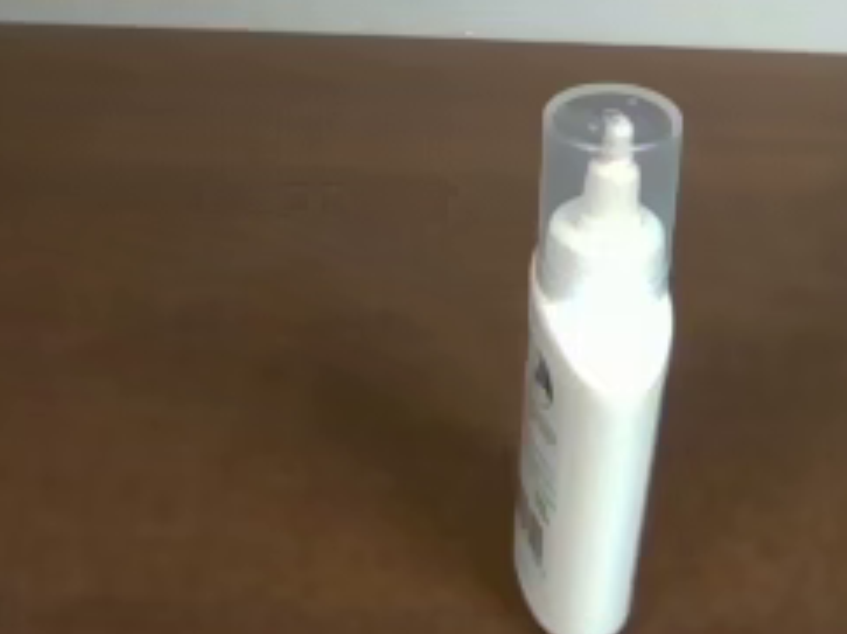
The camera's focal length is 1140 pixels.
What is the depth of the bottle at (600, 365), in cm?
25.0
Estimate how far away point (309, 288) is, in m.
0.42
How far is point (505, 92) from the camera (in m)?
0.57
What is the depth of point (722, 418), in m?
0.37
